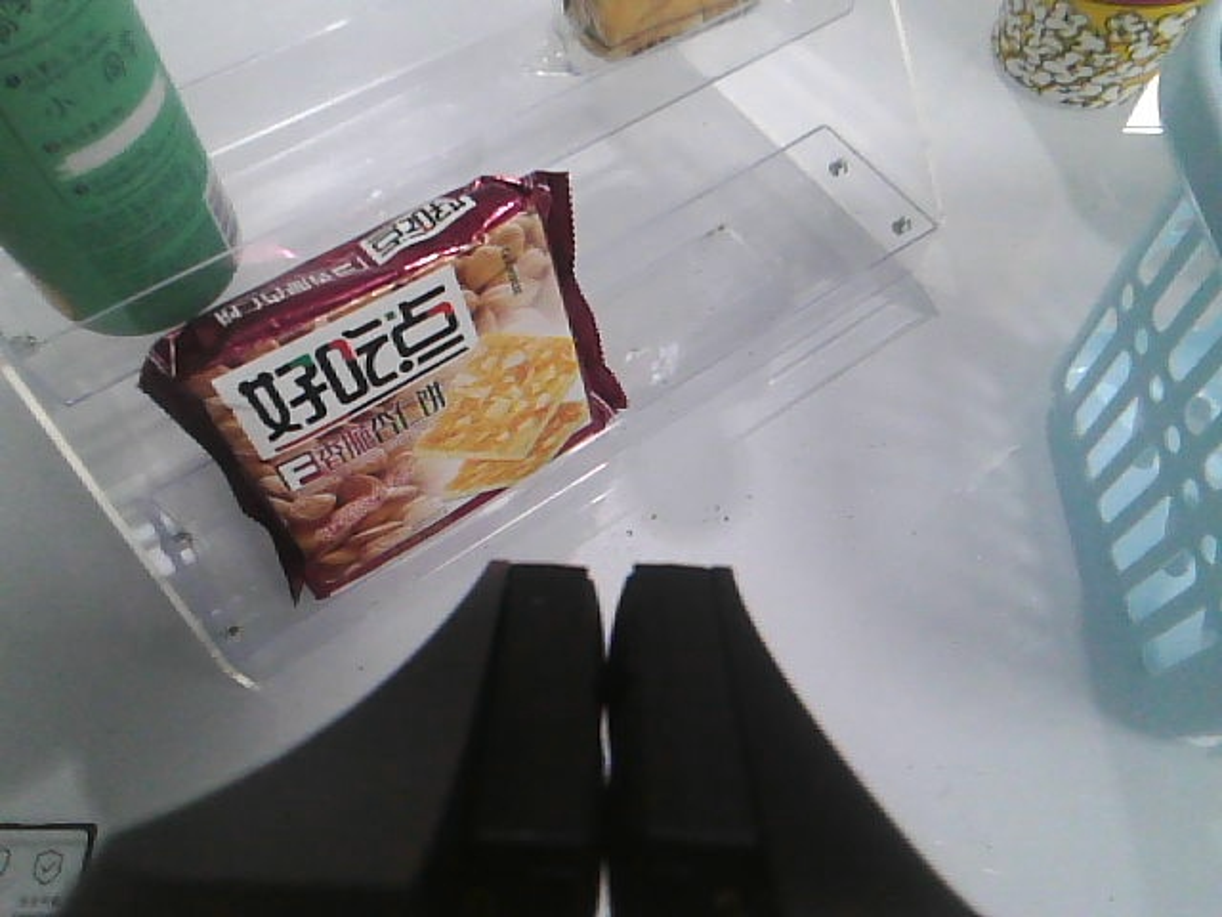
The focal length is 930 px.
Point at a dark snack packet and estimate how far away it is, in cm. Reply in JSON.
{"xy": [417, 367], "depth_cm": 30.8}
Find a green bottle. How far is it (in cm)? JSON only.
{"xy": [117, 214], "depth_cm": 26.2}
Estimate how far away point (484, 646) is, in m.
0.094
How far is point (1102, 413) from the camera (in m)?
0.362
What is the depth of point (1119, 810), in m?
0.342
